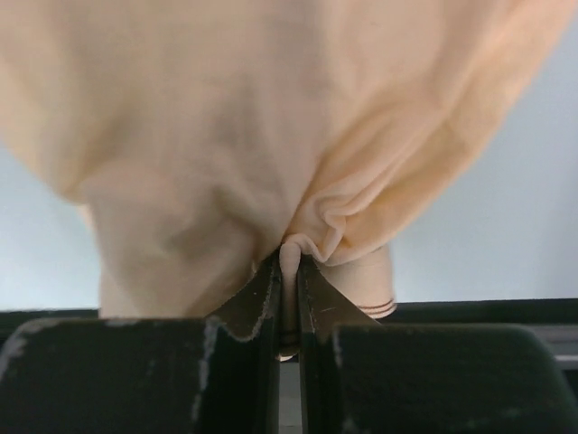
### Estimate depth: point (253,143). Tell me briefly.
I'd say 11.7 cm.

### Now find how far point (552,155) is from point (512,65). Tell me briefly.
My estimate is 4.2 cm.

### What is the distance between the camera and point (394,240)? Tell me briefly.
About 14.6 cm from the camera.

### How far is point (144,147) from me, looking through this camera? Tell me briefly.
Approximately 12.2 cm.

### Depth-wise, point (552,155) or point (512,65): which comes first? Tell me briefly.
Point (512,65).

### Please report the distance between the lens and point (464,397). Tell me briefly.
Close to 3.0 cm.

